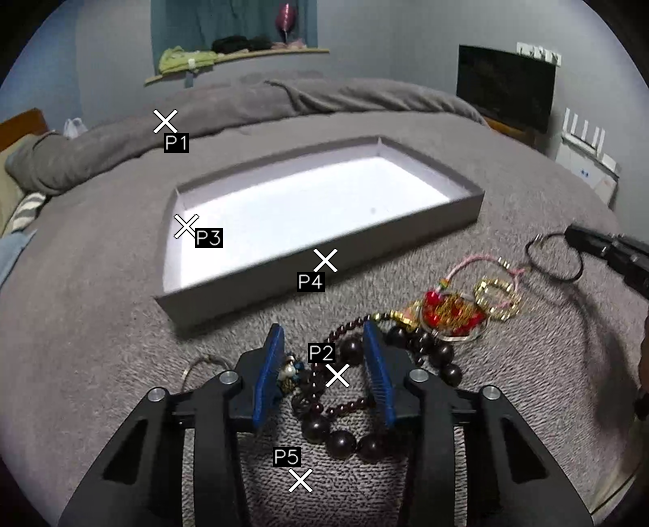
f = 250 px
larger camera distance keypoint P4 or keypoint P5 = keypoint P4
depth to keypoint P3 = 24.5 cm
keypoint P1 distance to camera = 50.9 cm
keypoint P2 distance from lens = 12.8 cm
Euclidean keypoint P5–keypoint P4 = 13.0 cm
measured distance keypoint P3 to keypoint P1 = 54.3 cm
